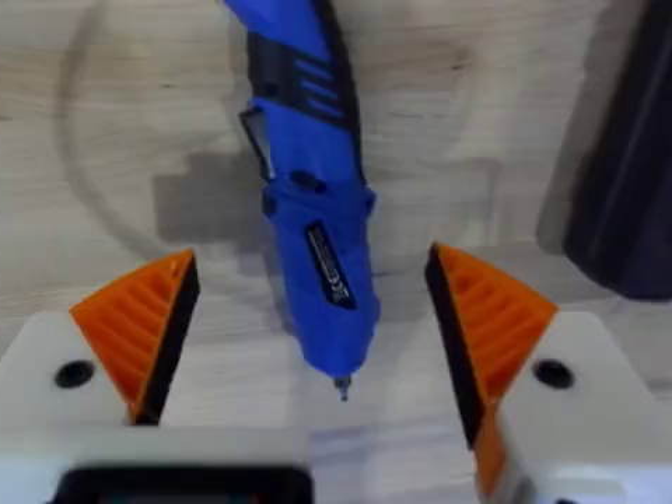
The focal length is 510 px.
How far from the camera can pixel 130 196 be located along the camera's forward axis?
0.868 feet

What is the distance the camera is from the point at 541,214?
0.321 m

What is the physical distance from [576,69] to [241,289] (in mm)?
226

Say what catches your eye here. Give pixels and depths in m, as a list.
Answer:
- black case (671, 154): 0.259 m

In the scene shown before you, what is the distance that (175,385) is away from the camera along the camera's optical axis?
0.310 m

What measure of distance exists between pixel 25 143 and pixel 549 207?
29.5cm

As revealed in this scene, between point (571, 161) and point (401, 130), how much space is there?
108 millimetres

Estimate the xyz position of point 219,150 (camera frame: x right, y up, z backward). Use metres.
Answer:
(-0.062, 0.054, -0.266)

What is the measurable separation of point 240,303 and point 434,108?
6.13 inches

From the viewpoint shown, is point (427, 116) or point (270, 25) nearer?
point (270, 25)

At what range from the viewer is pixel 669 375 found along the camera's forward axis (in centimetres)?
39.1

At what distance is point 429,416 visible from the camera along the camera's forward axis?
359 mm

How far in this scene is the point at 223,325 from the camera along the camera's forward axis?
0.991ft

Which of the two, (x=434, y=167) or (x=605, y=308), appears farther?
(x=605, y=308)

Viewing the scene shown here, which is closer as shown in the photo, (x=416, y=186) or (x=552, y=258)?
(x=416, y=186)

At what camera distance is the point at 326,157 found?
0.240 m

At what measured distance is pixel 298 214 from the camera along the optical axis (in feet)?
0.811

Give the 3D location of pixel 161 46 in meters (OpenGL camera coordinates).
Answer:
(-0.085, 0.101, -0.243)
